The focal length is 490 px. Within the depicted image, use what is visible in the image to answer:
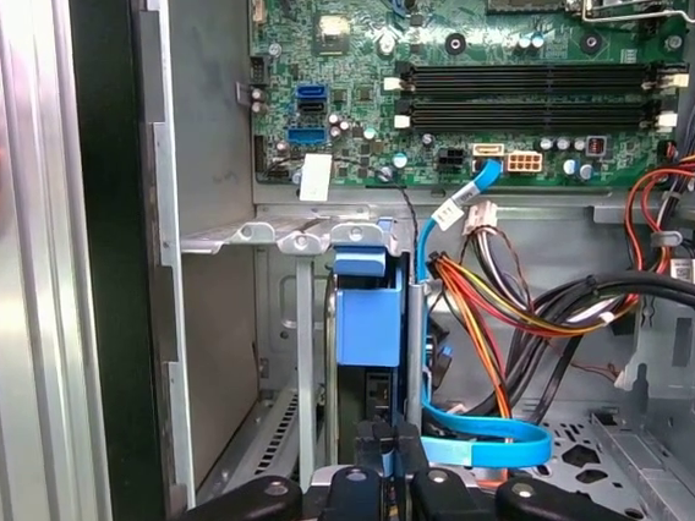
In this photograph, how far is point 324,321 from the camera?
17.2 centimetres

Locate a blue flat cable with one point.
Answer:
[485,448]

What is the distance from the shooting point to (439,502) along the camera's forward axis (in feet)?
0.32

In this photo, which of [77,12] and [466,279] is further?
[466,279]

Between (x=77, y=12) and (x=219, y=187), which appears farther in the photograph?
(x=219, y=187)

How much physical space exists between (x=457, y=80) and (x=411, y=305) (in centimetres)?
16.0

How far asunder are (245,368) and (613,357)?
23.2 centimetres

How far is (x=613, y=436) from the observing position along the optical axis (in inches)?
11.54

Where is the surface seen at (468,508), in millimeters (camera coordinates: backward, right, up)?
(-95, 24, -49)

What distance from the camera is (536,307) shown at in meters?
0.26

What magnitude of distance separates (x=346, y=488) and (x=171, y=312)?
85mm

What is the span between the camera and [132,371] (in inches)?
6.11

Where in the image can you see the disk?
[368, 311]

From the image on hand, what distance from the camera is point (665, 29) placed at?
258 mm

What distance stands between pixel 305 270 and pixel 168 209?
4.8cm

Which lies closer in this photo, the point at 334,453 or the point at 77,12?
the point at 77,12

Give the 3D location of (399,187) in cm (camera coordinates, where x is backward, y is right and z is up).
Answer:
(-29.3, 3.2, 4.4)

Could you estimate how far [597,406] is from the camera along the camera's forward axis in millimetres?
314

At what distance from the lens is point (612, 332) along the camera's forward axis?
303 mm
